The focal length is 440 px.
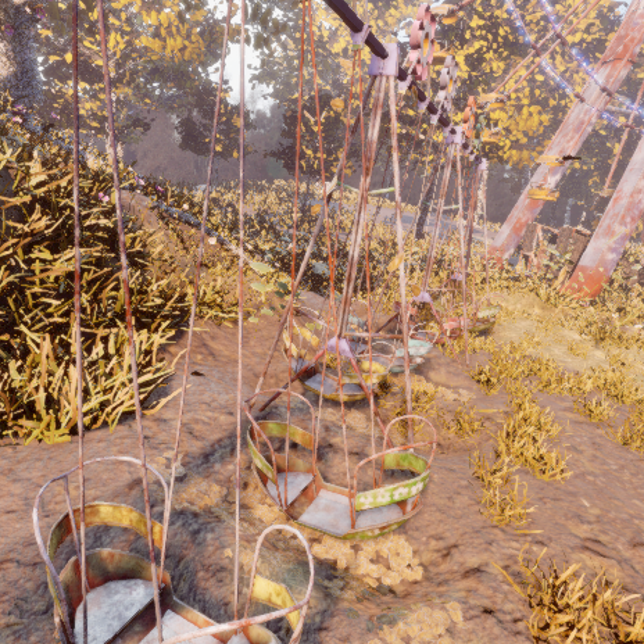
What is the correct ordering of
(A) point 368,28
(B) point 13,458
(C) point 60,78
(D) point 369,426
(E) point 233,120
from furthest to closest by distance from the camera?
(E) point 233,120, (C) point 60,78, (D) point 369,426, (B) point 13,458, (A) point 368,28

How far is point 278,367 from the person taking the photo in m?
11.4

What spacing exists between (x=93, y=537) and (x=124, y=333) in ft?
16.3

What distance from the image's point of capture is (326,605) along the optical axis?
193 inches

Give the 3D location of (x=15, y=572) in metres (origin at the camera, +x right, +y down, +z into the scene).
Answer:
(-3.17, 2.56, 4.64)

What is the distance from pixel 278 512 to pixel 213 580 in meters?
1.62

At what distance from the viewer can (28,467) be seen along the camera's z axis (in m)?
5.86

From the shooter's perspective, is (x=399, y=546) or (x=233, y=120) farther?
(x=233, y=120)

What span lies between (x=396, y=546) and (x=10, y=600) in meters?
4.39

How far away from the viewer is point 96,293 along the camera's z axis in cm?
901

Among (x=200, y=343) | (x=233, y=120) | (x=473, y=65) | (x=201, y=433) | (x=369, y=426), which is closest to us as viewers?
(x=201, y=433)

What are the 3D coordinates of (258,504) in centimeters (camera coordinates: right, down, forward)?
(-93, 258, 659)

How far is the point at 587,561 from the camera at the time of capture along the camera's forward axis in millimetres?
6075

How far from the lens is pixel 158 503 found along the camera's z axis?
590cm

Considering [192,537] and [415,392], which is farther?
[415,392]

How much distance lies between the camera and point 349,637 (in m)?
4.63

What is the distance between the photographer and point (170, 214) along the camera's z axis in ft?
47.8

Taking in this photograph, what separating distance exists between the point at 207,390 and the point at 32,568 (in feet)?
13.9

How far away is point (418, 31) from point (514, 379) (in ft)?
28.7

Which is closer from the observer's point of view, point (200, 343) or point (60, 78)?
point (200, 343)

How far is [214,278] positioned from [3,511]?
911 cm

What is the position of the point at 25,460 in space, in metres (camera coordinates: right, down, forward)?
(-4.03, 1.85, 5.96)

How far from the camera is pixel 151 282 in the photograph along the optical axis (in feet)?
35.0
